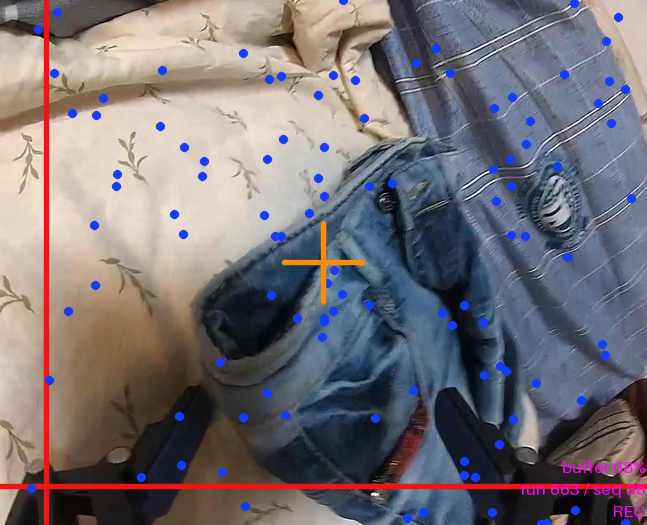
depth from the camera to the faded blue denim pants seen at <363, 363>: 0.140 m
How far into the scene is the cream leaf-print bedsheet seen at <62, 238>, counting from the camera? 0.085 m
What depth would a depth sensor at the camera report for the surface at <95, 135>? 0.102 m
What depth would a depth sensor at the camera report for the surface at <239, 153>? 0.159 m
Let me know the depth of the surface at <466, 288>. 0.235 m
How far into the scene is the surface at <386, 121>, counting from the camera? 0.297 m
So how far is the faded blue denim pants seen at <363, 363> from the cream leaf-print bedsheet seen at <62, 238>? 0.137 m
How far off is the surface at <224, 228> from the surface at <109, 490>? 0.114 m
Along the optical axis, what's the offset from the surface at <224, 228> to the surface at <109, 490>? -0.092 m
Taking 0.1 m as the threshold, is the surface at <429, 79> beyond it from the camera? yep
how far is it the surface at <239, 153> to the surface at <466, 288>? 0.191 m
